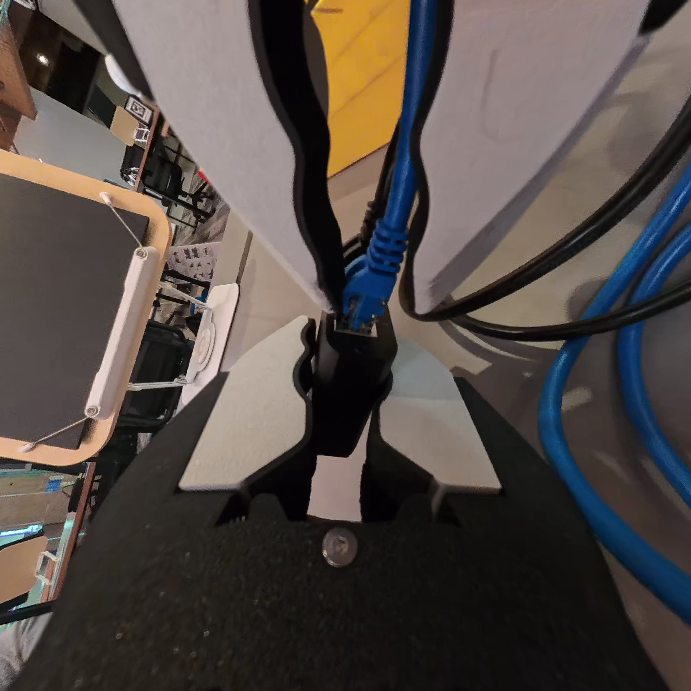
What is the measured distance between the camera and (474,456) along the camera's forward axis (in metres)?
0.068

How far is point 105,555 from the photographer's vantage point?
5.1cm

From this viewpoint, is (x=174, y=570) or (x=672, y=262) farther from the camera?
(x=672, y=262)

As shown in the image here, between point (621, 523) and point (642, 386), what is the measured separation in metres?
0.062

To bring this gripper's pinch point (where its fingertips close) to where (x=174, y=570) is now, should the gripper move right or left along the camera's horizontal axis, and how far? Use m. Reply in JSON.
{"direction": "left", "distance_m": 0.026}

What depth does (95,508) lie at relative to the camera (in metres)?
1.908

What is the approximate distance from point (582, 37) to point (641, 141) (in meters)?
0.137

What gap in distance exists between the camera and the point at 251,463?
6.7 centimetres

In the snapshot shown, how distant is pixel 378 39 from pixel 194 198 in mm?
5035

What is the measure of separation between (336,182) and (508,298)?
0.768 ft

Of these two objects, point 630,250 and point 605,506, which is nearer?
point 605,506

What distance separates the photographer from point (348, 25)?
16.1 centimetres

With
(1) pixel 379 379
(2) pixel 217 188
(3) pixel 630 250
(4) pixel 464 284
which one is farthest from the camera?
(4) pixel 464 284

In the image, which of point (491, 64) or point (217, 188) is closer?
point (491, 64)

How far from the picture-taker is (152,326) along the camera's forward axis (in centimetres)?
161.6

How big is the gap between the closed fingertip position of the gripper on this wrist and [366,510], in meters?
0.120

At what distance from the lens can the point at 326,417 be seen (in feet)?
0.311

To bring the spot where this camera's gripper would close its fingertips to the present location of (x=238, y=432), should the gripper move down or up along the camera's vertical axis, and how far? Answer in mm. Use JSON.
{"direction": "down", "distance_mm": 32}

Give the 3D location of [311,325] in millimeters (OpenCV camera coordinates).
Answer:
(-14, -8, 120)

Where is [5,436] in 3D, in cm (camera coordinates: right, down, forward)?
(-38.0, 10.2, 32.4)

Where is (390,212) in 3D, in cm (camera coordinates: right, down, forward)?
(1.0, -3.0, 6.6)

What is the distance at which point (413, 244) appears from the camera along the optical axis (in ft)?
0.198

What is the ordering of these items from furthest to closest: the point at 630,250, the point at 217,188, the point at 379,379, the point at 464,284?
the point at 464,284 → the point at 630,250 → the point at 379,379 → the point at 217,188

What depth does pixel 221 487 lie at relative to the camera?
62 mm

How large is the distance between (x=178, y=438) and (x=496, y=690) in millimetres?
73

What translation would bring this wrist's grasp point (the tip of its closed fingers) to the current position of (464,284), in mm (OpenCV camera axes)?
(70, -25, 25)

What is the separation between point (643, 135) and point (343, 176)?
9.08 inches
